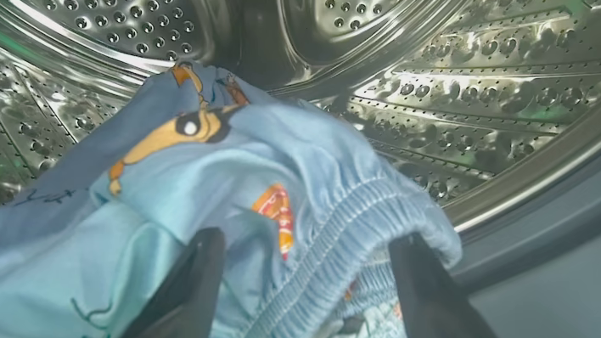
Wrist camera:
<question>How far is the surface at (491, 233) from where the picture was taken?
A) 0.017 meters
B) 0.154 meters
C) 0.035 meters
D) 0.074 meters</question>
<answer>B</answer>
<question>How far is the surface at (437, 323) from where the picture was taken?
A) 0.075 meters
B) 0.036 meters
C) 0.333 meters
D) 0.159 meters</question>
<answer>A</answer>
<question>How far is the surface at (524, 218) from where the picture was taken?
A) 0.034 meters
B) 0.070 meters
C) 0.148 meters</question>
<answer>C</answer>
